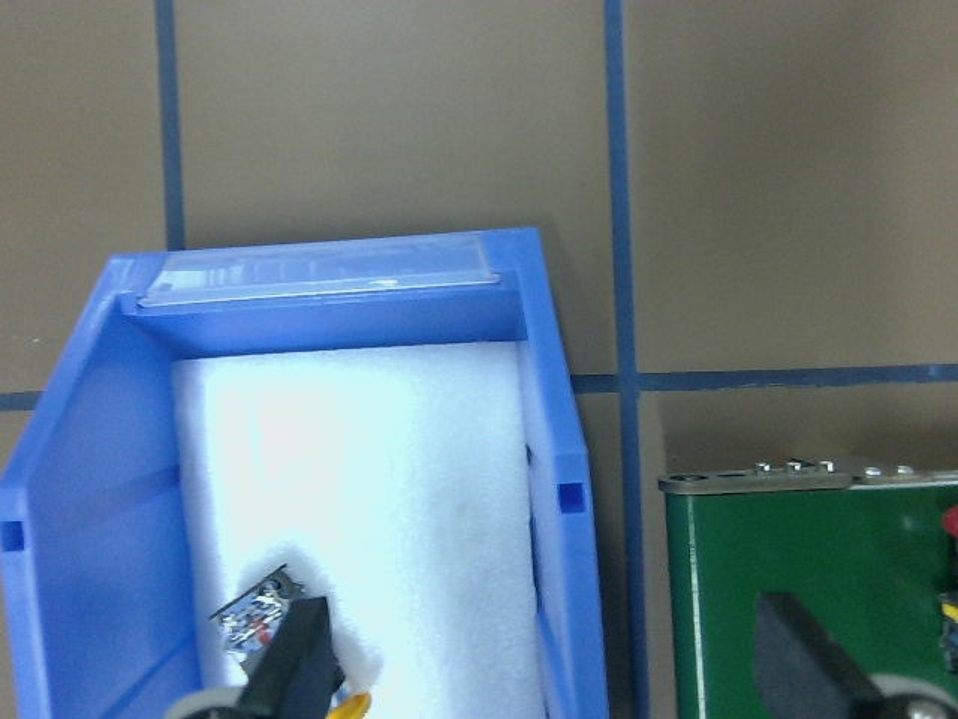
### How far do I shift left or right to line up with the blue bin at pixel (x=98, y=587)?
16.2 cm to the left

### how far ahead of the gripper tips is the blue bin along its axis
10.1 cm

